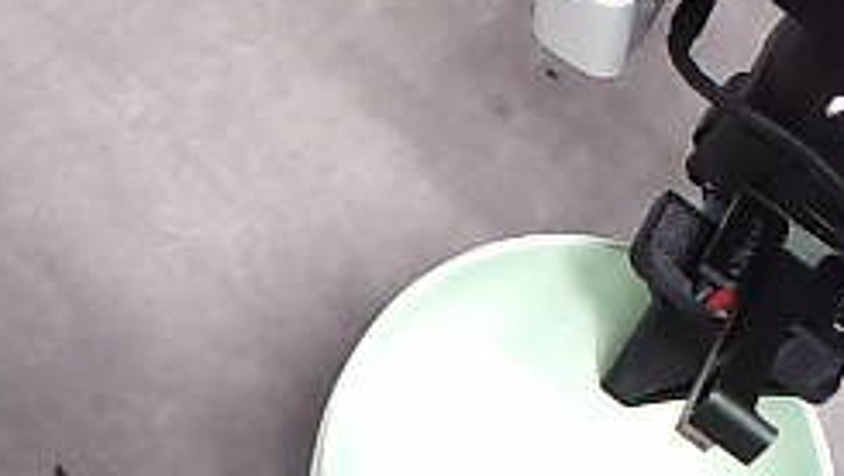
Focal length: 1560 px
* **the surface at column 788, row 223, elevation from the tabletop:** 0.131 m.
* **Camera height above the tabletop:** 0.454 m.
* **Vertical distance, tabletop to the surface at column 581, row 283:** 0.046 m.
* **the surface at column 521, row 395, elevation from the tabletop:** 0.025 m.
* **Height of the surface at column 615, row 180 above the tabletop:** 0.000 m.
